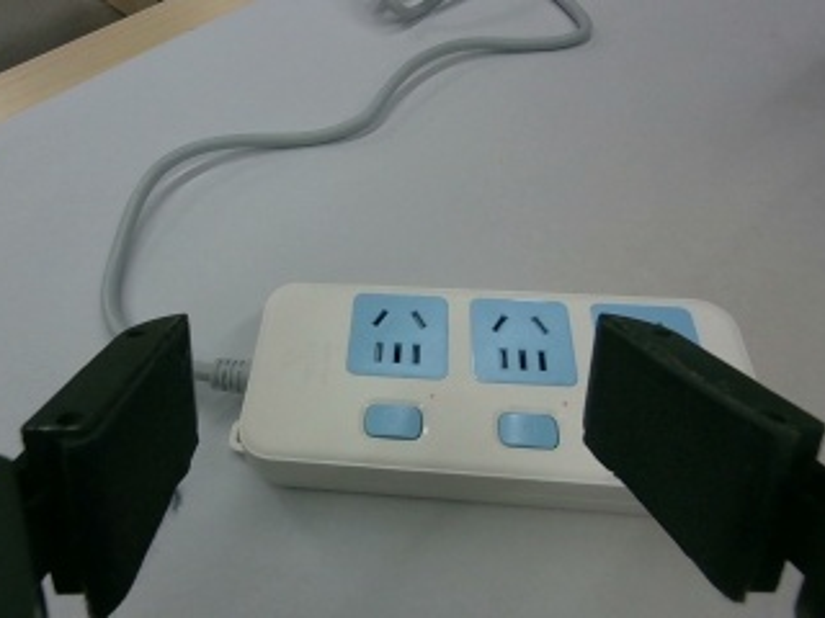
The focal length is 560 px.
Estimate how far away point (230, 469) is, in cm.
20.5
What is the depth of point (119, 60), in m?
0.394
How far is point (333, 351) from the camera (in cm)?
19.8
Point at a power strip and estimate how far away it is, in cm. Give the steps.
Location: (418, 392)
Edges: (486, 500), (495, 292)
Size in pixels = √((495 − 486)² + (500 − 292)²) = 208 px
Physical size ≈ 7.4 cm
Depth = focal length × physical size / size in pixels = 560 × 7.4 / 208 = 19.9 cm
